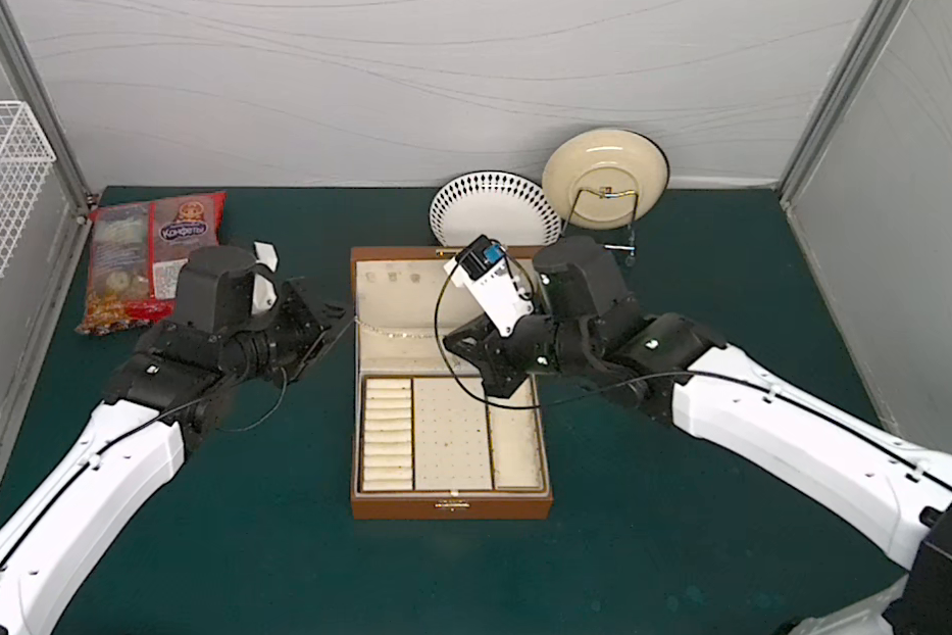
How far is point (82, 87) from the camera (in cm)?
110.0
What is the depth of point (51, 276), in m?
1.183
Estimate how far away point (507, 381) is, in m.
0.714
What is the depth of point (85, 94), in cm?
110.7
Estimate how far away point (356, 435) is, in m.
0.892
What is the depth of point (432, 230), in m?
1.143
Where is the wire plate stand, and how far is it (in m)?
(632, 250), 1.129 m
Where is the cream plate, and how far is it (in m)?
(599, 180), 1.055 m
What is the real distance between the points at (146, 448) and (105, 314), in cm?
56.8
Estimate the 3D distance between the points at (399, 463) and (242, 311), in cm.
33.5
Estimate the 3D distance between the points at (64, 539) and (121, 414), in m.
0.101
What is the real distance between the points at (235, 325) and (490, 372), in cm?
24.0
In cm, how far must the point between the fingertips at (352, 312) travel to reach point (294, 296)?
10.8
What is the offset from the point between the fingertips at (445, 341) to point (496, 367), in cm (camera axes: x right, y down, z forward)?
4.3, 1.3, -9.9
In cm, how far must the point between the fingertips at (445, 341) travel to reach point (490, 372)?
10.9
